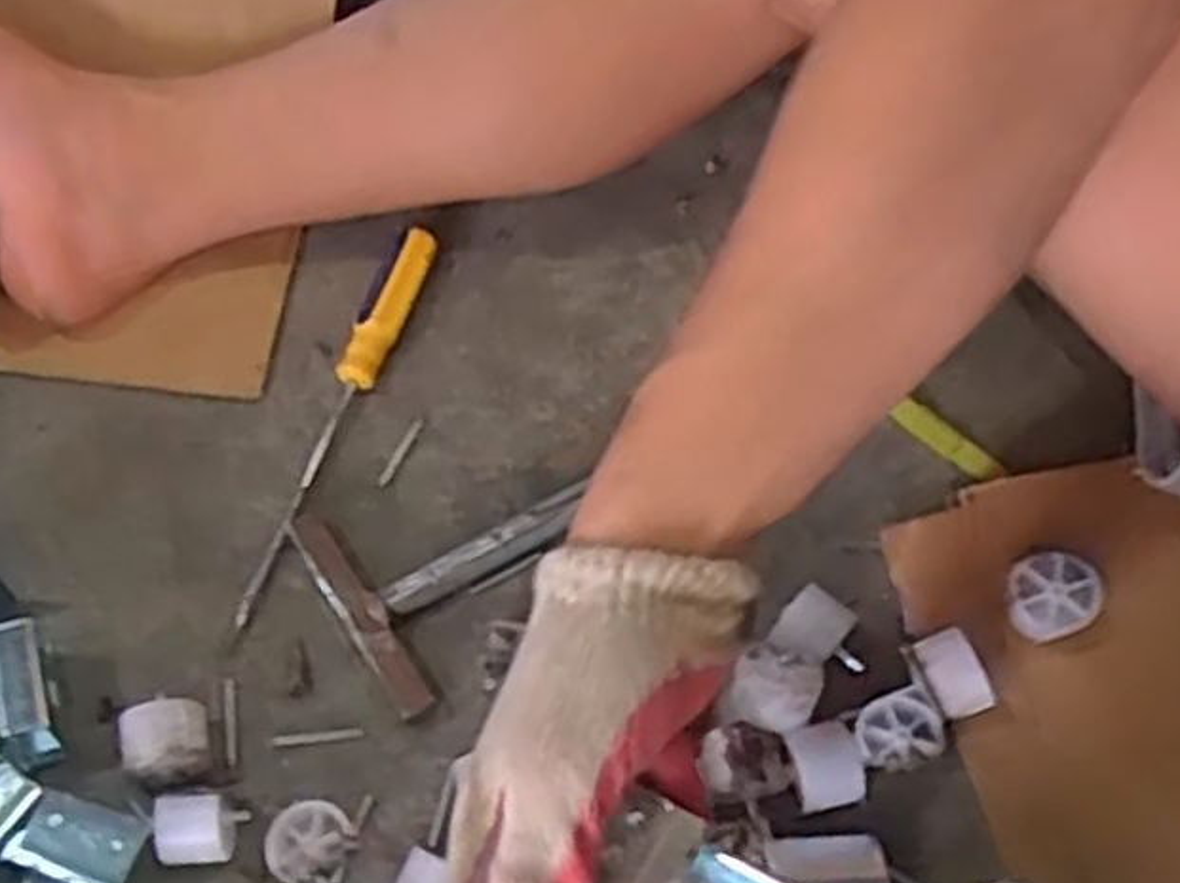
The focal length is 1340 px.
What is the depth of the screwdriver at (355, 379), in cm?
62.4
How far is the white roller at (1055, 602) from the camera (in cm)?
56.0
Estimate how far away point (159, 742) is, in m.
0.54
